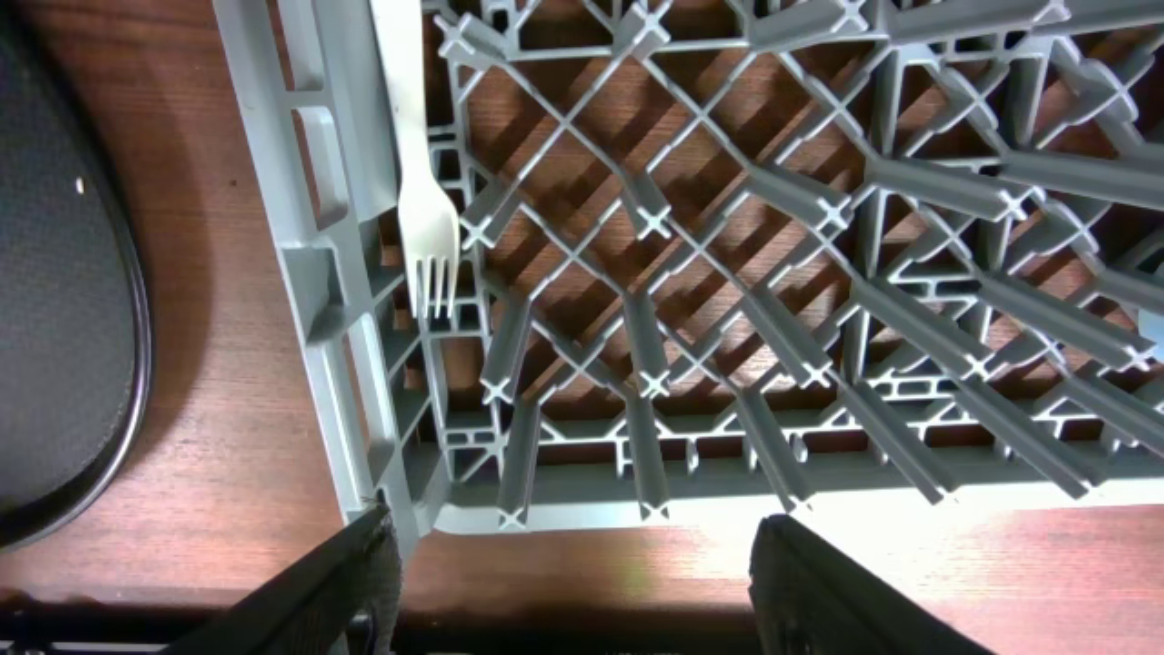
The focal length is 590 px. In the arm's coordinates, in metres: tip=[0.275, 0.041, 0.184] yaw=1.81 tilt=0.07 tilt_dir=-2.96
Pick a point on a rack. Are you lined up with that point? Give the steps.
Rack: pixel (728, 273)
Spot straight below the gripper: (577, 267)
Error right in the image ≈ 0.066 m
Error up in the image ≈ -0.003 m
Image right, in the arm's axes = (cos(yaw), sin(yaw)) = (cos(1.81), sin(1.81)) = (-0.237, 0.972)
Image up, in the arm's axes = (-sin(yaw), cos(yaw)) = (-0.972, -0.237)
Move = error right * image right + error up * image up = 0.066 * (-0.237, 0.972) + (-0.003) * (-0.972, -0.237) = (-0.013, 0.065) m
New position = tip + move = (0.275, 0.041) + (-0.013, 0.065) = (0.262, 0.106) m
Distance to move = sqrt((-0.013)^2 + 0.065^2) = 0.066 m
Lined up (within 0.02 m)? 0.066 >= 0.02, so no
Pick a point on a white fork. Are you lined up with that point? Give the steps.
White fork: pixel (415, 173)
Spot straight below the gripper: (577, 267)
Error right in the image ≈ -0.063 m
Error up in the image ≈ 0.041 m
Image right, in the arm's axes = (cos(yaw), sin(yaw)) = (cos(1.81), sin(1.81)) = (-0.237, 0.972)
Image up, in the arm's axes = (-sin(yaw), cos(yaw)) = (-0.972, -0.237)
Move = error right * image right + error up * image up = -0.063 * (-0.237, 0.972) + 0.041 * (-0.972, -0.237) = (-0.025, -0.071) m
New position = tip + move = (0.275, 0.041) + (-0.025, -0.071) = (0.250, -0.030) m
Distance to move = sqrt((-0.025)^2 + (-0.071)^2) = 0.075 m
Lined up (within 0.02 m)? 0.075 >= 0.02, so no
